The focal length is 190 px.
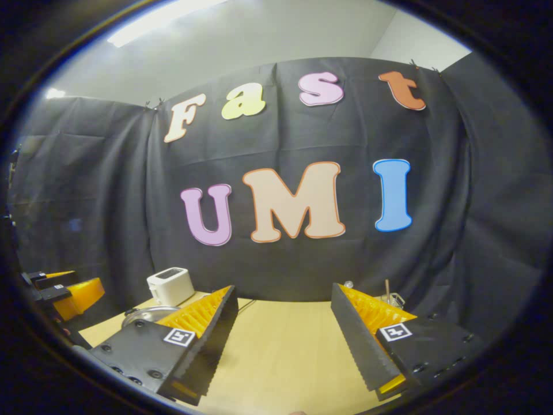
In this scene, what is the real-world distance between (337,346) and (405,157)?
0.798m

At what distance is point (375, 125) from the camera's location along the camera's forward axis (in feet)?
1.952

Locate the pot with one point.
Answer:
[146,315]

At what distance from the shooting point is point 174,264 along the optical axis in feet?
2.735

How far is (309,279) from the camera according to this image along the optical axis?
2.299 feet

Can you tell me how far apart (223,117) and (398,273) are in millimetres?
1105

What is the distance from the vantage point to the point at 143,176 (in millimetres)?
869

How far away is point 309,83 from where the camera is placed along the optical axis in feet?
2.101

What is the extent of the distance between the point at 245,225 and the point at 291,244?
0.205 metres

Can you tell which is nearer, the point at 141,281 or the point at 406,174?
the point at 406,174

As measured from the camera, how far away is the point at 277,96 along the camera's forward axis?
67.1cm

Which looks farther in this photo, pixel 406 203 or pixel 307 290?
pixel 307 290

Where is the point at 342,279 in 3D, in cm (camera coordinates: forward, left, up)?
(67.1, -26.8, -33.1)

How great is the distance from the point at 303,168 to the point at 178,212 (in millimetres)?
635

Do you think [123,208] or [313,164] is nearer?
[313,164]

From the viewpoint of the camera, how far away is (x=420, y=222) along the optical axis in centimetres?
57.6

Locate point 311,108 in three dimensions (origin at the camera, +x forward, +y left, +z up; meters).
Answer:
(0.648, -0.139, 0.461)

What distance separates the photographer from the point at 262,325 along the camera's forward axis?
0.552 m
